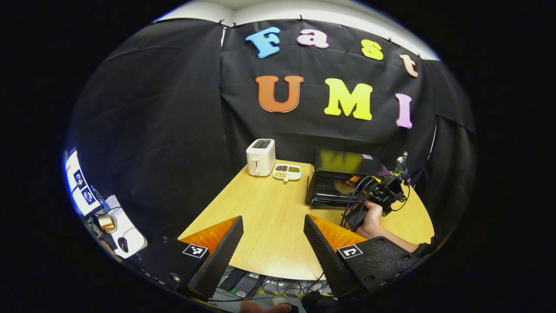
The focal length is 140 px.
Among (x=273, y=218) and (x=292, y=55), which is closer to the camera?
(x=273, y=218)

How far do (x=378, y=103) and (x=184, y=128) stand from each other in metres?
1.213

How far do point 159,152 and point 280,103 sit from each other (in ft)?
2.573

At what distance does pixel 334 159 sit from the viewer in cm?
51.8

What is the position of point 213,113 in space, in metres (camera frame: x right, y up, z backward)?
(-0.411, 0.336, -0.778)

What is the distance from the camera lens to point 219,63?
0.656 m

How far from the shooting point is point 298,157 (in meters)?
0.929

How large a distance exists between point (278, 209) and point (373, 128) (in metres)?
0.816

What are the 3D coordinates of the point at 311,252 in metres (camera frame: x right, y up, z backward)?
(0.102, -0.318, -0.322)

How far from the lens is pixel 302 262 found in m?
0.287

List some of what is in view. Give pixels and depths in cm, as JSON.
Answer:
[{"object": "white two-slot toaster", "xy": [260, 157], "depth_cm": 65.8}, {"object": "pale wooden tabletop", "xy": [269, 217], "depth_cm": 46.7}, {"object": "black electric oven", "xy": [343, 176], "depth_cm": 43.6}]

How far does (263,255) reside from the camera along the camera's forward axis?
0.312m

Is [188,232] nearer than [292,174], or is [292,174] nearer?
[188,232]

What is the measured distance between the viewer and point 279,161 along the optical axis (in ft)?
2.944

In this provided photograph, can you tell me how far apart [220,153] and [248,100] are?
0.455 m

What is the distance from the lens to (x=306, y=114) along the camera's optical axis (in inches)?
32.15

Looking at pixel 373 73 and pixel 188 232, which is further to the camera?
pixel 373 73

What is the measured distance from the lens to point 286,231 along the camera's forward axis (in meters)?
0.408
